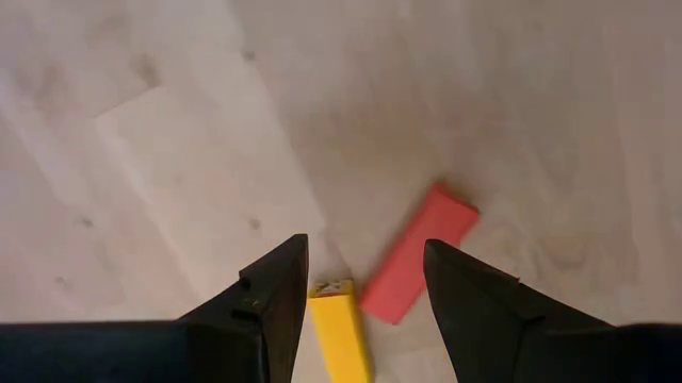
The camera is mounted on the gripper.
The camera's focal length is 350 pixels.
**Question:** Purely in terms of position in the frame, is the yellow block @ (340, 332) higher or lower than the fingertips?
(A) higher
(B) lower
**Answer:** (B)

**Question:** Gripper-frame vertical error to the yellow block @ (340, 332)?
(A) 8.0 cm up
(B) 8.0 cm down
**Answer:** (B)

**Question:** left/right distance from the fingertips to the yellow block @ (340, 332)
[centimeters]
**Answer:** 1.2 cm to the left

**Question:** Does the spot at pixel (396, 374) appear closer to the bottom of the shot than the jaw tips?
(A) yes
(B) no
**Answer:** (A)

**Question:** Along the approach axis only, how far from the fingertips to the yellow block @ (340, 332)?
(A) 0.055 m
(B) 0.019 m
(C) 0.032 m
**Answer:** (A)

